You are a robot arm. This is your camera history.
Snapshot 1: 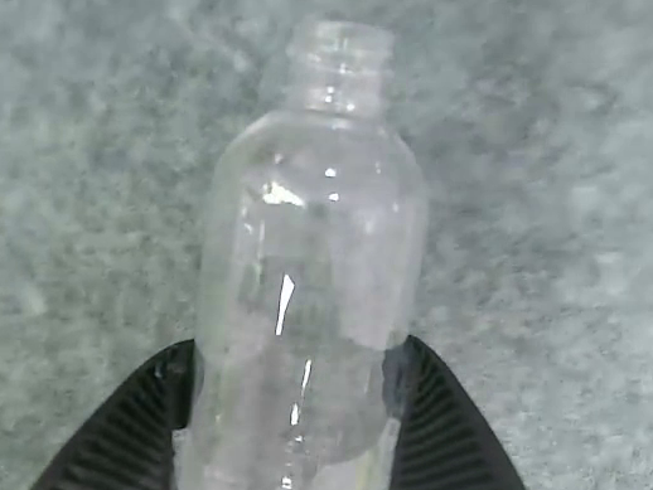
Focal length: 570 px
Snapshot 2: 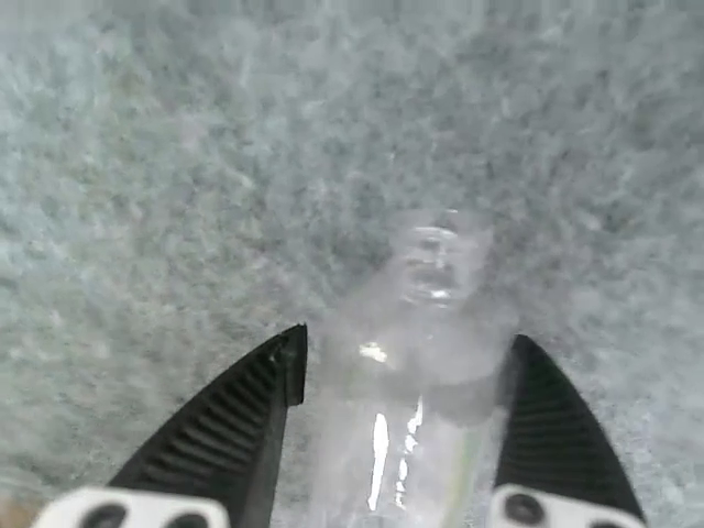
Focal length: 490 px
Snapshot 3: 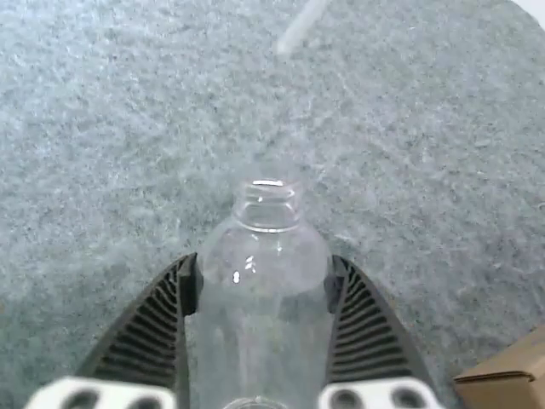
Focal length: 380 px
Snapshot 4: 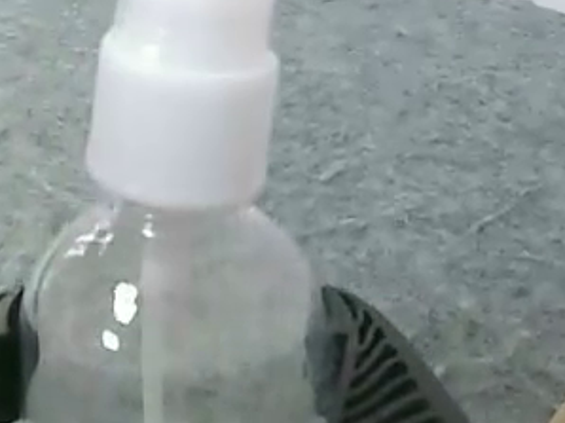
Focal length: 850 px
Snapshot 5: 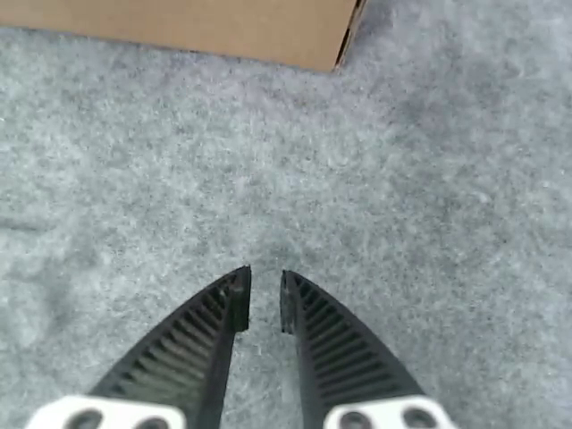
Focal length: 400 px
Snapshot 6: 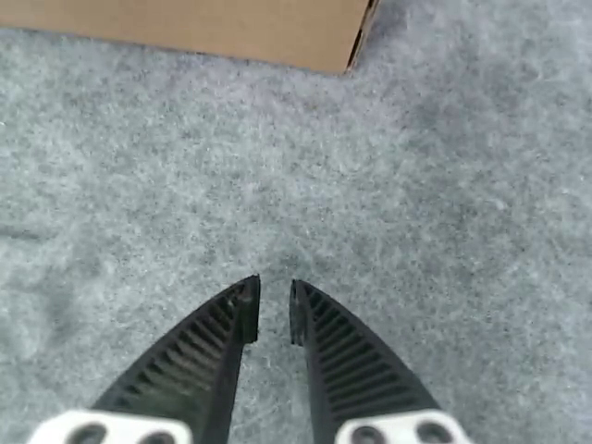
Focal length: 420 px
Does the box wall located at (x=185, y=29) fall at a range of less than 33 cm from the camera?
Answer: yes
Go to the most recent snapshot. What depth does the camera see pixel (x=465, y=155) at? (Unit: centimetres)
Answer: 15.2 cm
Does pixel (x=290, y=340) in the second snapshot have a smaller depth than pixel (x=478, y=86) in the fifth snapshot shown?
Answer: yes
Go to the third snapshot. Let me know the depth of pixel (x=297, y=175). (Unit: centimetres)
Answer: 23.9 cm
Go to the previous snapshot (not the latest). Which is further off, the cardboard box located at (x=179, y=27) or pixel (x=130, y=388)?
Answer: the cardboard box located at (x=179, y=27)
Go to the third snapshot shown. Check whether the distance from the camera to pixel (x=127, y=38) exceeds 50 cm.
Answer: no
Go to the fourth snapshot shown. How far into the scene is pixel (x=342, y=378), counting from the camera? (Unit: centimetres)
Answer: 11.1 cm
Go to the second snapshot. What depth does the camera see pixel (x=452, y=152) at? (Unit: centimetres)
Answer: 11.8 cm
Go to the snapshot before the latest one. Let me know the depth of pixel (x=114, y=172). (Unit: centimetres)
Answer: 14.8 cm
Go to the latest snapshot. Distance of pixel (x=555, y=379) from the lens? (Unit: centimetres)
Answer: 14.2 cm
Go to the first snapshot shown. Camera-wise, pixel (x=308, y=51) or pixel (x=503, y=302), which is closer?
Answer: pixel (x=308, y=51)
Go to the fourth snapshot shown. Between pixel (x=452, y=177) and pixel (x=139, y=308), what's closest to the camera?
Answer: pixel (x=139, y=308)
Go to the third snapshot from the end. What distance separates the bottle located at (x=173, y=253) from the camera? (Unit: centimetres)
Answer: 10.8 cm
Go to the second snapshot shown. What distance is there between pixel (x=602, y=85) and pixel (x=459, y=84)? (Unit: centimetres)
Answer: 3.1 cm
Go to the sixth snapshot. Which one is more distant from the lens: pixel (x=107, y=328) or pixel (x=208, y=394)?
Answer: pixel (x=107, y=328)
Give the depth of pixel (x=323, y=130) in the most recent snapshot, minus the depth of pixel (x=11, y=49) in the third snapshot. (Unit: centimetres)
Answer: -8.8 cm
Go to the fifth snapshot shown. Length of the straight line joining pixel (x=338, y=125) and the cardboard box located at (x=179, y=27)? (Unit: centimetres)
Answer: 6.6 cm
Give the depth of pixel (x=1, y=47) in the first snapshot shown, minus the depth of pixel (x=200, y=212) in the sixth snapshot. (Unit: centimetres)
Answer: -3.3 cm
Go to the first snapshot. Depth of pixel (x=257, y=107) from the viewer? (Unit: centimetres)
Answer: 12.5 cm
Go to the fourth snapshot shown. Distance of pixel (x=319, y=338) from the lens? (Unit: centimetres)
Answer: 12.1 cm
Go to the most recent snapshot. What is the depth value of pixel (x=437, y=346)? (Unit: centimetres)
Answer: 14.2 cm
